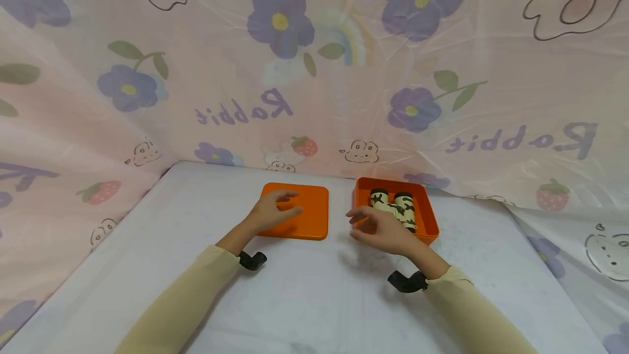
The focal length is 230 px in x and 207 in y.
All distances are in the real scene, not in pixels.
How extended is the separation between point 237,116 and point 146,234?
36.1cm

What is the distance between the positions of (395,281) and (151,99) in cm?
66.4

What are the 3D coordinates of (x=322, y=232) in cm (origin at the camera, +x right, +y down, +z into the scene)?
(2.2, 14.8, 54.8)

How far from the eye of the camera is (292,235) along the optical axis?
53.9 centimetres

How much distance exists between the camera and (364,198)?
62.9cm

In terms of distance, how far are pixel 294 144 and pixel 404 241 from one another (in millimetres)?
375

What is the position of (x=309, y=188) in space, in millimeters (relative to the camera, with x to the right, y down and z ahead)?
(-11, 37, 641)

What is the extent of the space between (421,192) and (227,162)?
0.567 m

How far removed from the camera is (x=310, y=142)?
60.2cm

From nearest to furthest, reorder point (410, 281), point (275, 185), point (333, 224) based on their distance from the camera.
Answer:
1. point (410, 281)
2. point (333, 224)
3. point (275, 185)

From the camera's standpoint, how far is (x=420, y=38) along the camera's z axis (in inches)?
14.82

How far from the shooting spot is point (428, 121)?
48.5cm

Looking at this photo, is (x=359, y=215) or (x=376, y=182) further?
(x=376, y=182)

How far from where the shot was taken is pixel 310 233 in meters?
0.542

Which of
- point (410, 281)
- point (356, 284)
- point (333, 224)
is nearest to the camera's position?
point (410, 281)

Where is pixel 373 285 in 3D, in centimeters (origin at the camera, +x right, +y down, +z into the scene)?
(12.3, 24.6, 46.5)

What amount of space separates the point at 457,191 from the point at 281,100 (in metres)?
0.550

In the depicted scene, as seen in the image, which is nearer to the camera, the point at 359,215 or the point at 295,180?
the point at 359,215

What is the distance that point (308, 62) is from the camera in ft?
1.425

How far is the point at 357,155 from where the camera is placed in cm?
61.7

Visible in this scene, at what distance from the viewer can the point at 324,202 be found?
23.86 inches

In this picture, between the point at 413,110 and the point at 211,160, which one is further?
the point at 211,160

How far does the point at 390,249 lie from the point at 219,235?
1.223 feet
